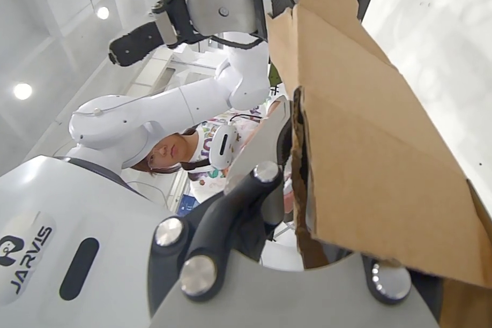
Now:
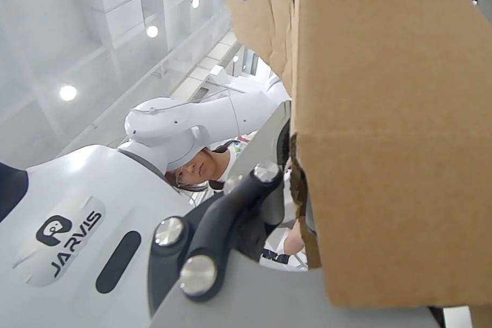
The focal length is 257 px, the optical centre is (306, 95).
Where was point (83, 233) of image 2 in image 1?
[36, 249]
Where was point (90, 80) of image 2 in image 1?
[43, 74]
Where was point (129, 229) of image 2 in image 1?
[85, 236]
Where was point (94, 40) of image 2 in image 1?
[40, 30]
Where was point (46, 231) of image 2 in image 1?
[0, 253]
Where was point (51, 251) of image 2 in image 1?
[8, 270]
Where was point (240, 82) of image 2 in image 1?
[208, 58]
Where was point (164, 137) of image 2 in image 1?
[112, 137]
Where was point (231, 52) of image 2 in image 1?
hidden
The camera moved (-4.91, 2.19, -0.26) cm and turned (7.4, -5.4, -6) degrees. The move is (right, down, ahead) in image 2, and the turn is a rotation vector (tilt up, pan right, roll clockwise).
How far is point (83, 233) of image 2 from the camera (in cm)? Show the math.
Same point in image 1: (36, 249)
Lens distortion: too large to triangulate
Depth by eye ≈ 26.7 cm
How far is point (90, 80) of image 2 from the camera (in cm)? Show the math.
Same point in image 1: (43, 74)
Lens distortion: too large to triangulate
Depth by eye ≈ 398.4 cm
